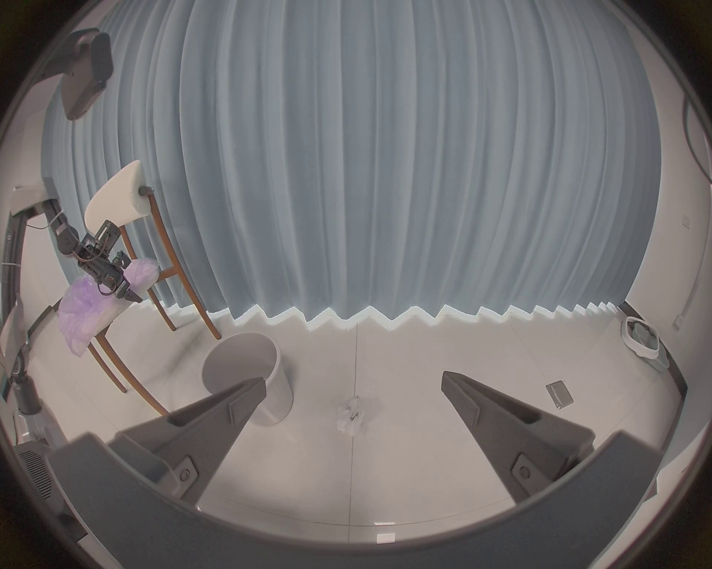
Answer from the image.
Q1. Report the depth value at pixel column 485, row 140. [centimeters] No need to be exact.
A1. 45

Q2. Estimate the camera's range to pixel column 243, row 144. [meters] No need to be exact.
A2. 0.50

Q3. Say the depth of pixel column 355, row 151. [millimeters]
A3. 521

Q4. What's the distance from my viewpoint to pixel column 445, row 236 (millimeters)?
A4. 653

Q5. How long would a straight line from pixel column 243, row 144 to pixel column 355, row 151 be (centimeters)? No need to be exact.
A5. 39

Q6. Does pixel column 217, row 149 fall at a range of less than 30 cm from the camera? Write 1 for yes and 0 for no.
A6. 0

